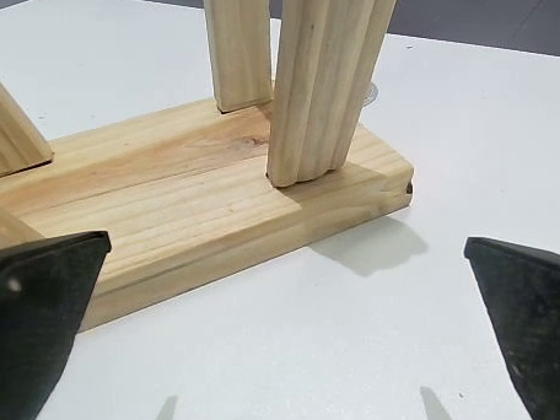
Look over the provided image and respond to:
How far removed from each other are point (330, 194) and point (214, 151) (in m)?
0.08

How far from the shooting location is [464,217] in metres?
0.19

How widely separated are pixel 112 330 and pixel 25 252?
0.10 metres

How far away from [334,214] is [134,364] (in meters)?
0.11

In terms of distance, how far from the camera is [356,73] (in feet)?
0.51

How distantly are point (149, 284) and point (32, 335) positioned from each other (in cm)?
9.1

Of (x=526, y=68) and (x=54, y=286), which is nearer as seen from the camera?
(x=54, y=286)

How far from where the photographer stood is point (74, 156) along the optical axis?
0.23 meters

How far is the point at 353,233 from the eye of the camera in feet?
0.61

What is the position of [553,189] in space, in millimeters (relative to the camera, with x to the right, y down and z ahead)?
(146, -11, 196)

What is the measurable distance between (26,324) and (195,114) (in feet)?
0.67

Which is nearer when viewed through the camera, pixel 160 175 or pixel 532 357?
pixel 532 357

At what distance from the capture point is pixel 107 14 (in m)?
0.56

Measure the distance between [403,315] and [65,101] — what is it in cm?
33.5

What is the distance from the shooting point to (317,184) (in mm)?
185

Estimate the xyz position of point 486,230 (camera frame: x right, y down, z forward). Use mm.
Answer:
(101, 10, 180)

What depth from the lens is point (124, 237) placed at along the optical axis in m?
0.17

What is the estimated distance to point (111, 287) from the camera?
0.16 m

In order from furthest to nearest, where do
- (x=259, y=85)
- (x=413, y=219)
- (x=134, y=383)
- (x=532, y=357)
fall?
1. (x=259, y=85)
2. (x=413, y=219)
3. (x=134, y=383)
4. (x=532, y=357)

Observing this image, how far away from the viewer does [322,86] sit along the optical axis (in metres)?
0.15

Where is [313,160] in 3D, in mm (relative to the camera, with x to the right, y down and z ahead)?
(16, -24, 178)

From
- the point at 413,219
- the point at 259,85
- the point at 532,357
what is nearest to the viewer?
the point at 532,357
